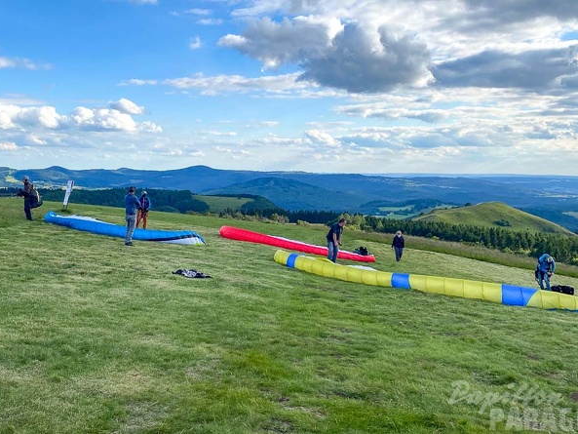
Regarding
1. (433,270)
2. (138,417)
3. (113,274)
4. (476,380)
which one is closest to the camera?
(138,417)

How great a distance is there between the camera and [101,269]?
2014 centimetres

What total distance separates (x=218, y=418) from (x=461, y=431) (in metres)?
4.23

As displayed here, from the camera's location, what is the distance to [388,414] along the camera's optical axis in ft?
29.3

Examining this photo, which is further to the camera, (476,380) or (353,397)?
(476,380)

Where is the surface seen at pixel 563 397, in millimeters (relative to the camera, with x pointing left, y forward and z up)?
(-6145, 11126, -4041)

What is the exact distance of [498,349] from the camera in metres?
14.6

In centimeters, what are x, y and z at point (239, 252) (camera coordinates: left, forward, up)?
(312, 3027, -220)

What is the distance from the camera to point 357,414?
8.83 metres

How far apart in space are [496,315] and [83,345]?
608 inches

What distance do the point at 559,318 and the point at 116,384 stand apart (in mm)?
17902

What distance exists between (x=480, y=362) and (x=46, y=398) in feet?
34.0

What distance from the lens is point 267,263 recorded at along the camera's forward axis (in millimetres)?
27222

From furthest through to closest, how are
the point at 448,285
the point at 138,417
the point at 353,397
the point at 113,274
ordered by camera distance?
the point at 448,285 > the point at 113,274 > the point at 353,397 > the point at 138,417

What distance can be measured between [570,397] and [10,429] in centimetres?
1138

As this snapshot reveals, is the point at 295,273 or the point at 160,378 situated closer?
the point at 160,378

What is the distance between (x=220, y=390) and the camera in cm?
948

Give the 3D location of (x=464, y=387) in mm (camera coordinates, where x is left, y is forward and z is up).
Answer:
(-3912, 11014, -3814)

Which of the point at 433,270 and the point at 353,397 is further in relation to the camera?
the point at 433,270

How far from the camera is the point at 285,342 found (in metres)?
13.1

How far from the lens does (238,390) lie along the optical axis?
31.1ft

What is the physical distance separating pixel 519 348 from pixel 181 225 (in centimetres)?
3113

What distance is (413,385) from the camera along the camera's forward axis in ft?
34.9
